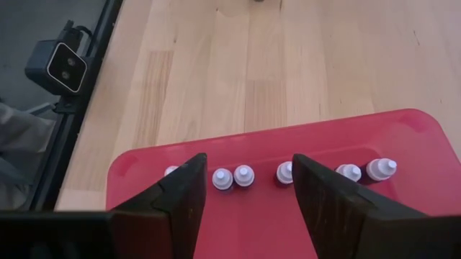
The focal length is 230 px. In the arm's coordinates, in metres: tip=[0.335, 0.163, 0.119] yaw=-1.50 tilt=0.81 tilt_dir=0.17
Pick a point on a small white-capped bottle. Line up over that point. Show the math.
Small white-capped bottle: pixel (349, 170)
Where the gripper would land: (253, 204)
Gap right in the image ≈ 0.079 m
Gap up in the image ≈ 0.020 m
Image right, in the arm's axes = (cos(yaw), sin(yaw)) = (cos(-1.50), sin(-1.50)) = (0.071, -0.997)
Image up, in the arm's axes = (-sin(yaw), cos(yaw)) = (0.997, 0.071)
Move = gap right × image right + gap up × image up = 0.079 × (0.071, -0.997) + 0.020 × (0.997, 0.071) = (0.026, -0.077) m
Goal = tip + move = (0.335, 0.163) + (0.026, -0.077) = (0.361, 0.086) m
Length of the move = √(0.026² + (-0.077)²) = 0.081 m
Lined up to begin with (within 0.02 m)? 0.081 ≥ 0.02, so no
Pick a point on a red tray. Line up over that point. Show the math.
Red tray: pixel (253, 226)
Where the gripper would land: (253, 204)
Gap right in the image ≈ 0.000 m
Gap up in the image ≈ -0.020 m
Image right, in the arm's axes = (cos(yaw), sin(yaw)) = (cos(-1.50), sin(-1.50)) = (0.071, -0.997)
Image up, in the arm's axes = (-sin(yaw), cos(yaw)) = (0.997, 0.071)
Move = gap right × image right + gap up × image up = 0.000 × (0.071, -0.997) + (-0.020) × (0.997, 0.071) = (-0.020, -0.001) m
Goal = tip + move = (0.335, 0.163) + (-0.020, -0.001) = (0.315, 0.162) m
Length of the move = √((-0.020)² + (-0.001)²) = 0.02002 m
Lined up to begin with (within 0.02 m)? 0.02002 ≥ 0.02, so no
